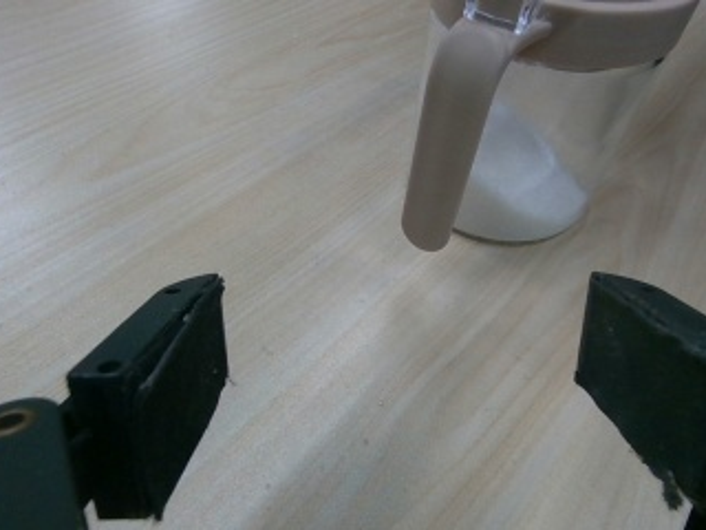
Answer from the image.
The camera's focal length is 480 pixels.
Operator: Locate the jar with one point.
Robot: [517, 142]
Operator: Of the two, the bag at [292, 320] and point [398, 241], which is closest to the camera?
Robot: I don't see any bag in this image.
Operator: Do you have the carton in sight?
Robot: no
